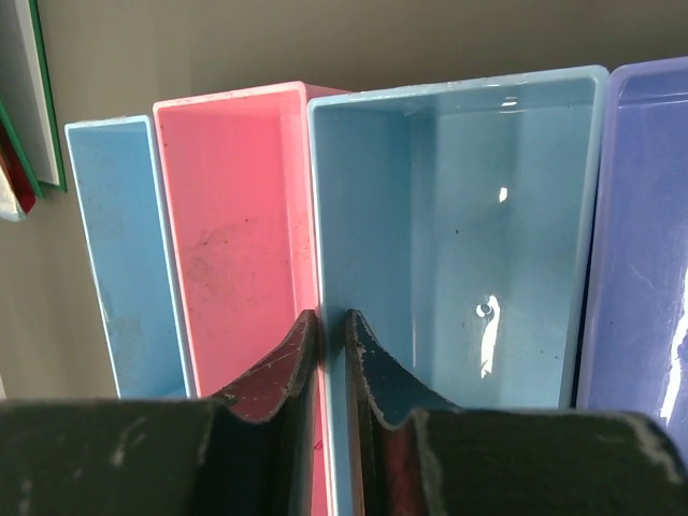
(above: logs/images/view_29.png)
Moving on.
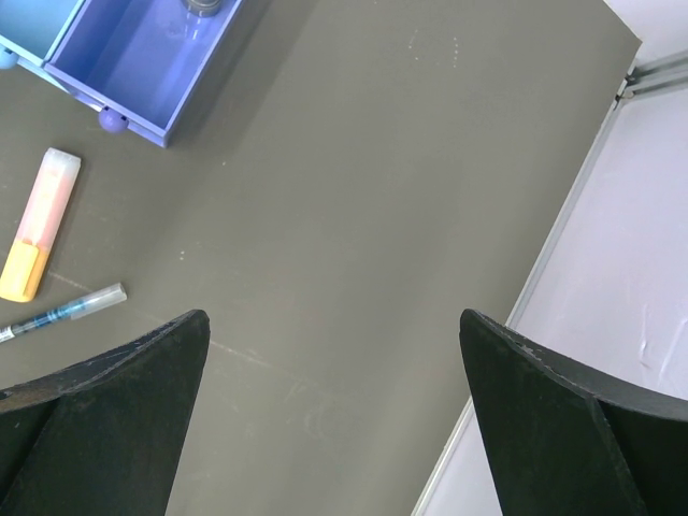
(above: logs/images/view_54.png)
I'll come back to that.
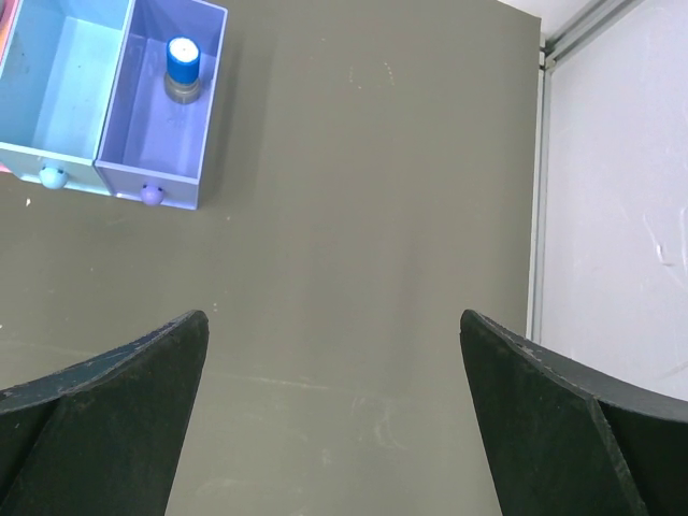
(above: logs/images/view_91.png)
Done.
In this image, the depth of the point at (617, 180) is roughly 47.7 cm.
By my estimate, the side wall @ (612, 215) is 47.2 cm from the camera.
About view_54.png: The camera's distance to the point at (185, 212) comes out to 35.7 cm.
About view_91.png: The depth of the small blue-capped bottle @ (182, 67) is 35.7 cm.
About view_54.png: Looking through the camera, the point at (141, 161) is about 34.1 cm away.
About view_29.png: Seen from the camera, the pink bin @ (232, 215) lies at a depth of 18.8 cm.
